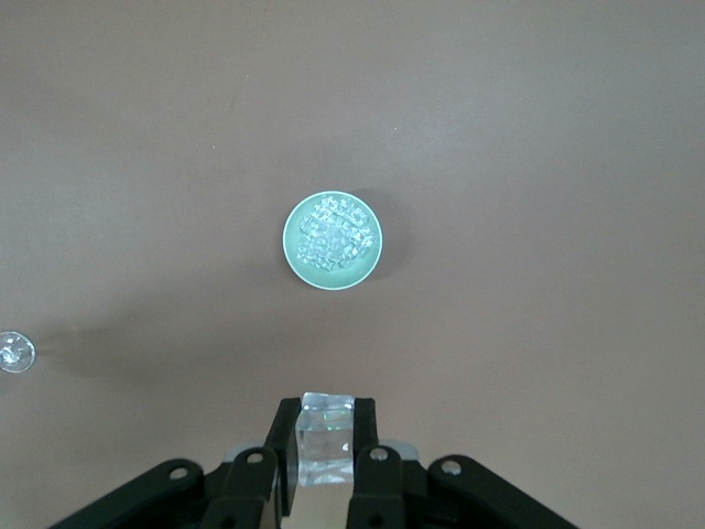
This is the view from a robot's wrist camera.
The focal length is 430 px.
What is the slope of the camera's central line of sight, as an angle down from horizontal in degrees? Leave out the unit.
80
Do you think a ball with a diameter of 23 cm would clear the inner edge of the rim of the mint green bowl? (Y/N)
N
